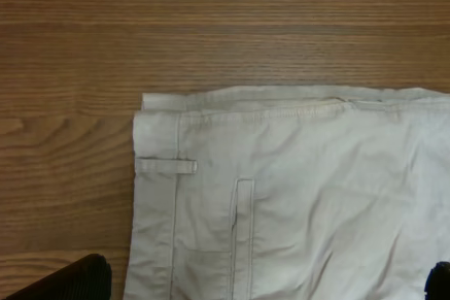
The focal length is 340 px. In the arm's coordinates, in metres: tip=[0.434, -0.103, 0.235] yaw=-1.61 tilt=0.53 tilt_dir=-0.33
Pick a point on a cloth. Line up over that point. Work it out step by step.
Cloth: at (316, 189)
Where the gripper would land: (229, 201)
Offset right in the picture ~ 0.088 m
Offset up in the picture ~ 0.012 m
Picture right, in the arm's axes = (cos(yaw), sin(yaw)) = (cos(-1.61), sin(-1.61)) = (-0.039, -0.999)
Picture up, in the arm's axes = (-sin(yaw), cos(yaw)) = (0.999, -0.039)
Move = offset right * picture right + offset up * picture up = 0.088 * (-0.039, -0.999) + 0.012 * (0.999, -0.039) = (0.009, -0.088) m
Target = tip + move = (0.434, -0.103) + (0.009, -0.088) = (0.443, -0.191) m
Distance to move = sqrt(0.009**2 + (-0.088)**2) = 0.088 m
Lined up already (within 0.02 m)? 0.088 >= 0.02, so no
